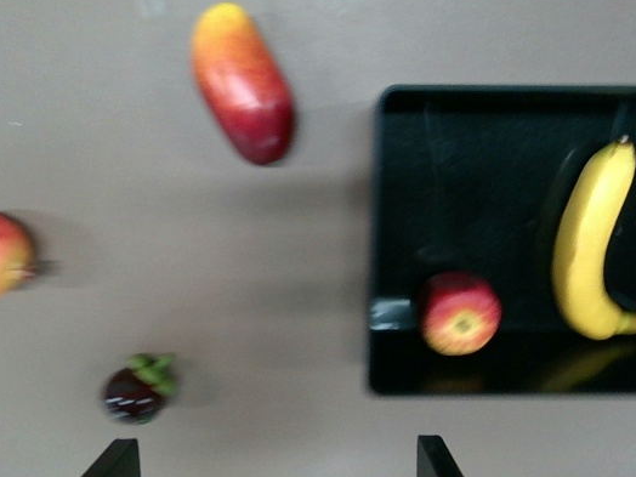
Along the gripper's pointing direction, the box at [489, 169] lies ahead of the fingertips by 26.6 centimeters.
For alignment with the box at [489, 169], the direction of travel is right.
